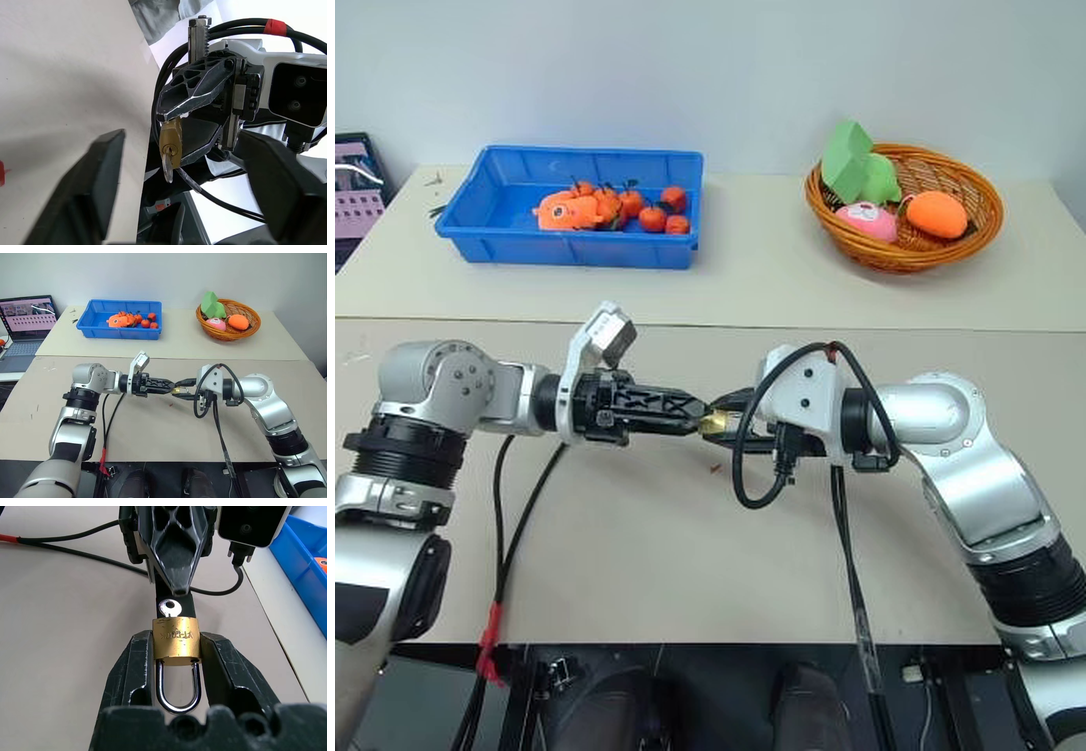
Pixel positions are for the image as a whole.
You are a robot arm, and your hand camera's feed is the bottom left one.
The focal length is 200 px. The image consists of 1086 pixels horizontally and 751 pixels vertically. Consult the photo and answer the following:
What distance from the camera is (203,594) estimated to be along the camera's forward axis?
11.53 inches

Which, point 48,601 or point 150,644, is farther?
point 48,601

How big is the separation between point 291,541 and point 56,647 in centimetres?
46.3

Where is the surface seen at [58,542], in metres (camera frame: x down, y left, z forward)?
(-0.108, 0.133, 0.257)

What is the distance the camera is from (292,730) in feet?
0.160

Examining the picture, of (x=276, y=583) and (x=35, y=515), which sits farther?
(x=276, y=583)

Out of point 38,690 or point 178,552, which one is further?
point 38,690

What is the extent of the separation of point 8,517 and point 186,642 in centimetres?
29.5

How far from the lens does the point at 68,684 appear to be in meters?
0.170

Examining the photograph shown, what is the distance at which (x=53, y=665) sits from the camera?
175mm

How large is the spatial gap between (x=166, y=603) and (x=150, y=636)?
0.033 meters

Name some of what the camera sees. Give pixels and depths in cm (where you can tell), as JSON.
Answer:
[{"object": "brass padlock", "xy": [175, 641], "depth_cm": 9.7}, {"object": "silvery shackle", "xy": [177, 689]}, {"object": "key", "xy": [170, 607], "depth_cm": 12.3}]

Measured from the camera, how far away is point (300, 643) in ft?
1.008

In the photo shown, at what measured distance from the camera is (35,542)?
0.781 feet

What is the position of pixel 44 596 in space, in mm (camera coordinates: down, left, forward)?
(-31, 121, 208)

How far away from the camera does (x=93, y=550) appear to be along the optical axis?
26.9 cm

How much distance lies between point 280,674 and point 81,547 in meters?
0.305

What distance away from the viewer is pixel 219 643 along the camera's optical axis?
0.274 feet
